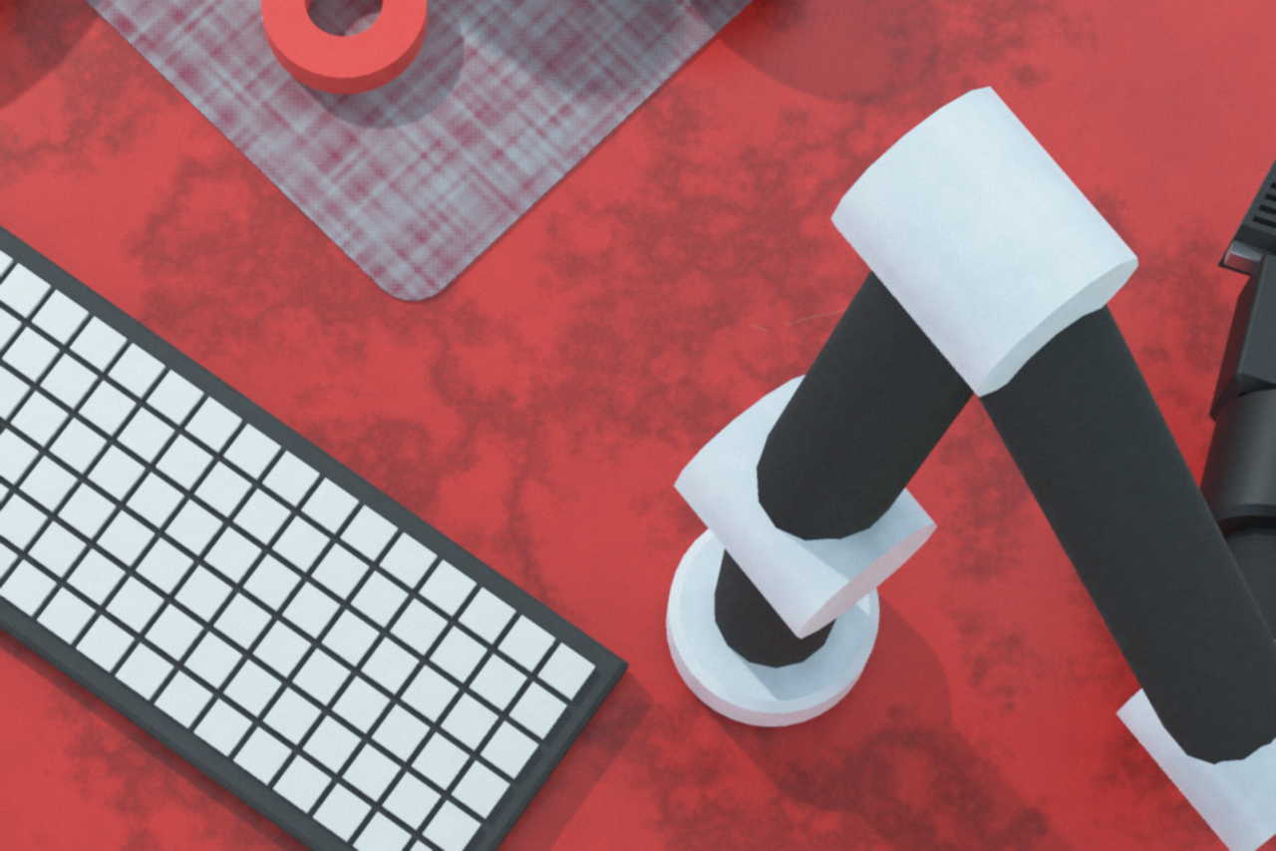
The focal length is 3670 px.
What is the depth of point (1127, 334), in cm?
148.9
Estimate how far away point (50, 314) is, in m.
1.460
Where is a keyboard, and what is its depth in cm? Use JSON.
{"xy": [264, 593], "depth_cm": 143.2}
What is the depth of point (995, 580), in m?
1.460
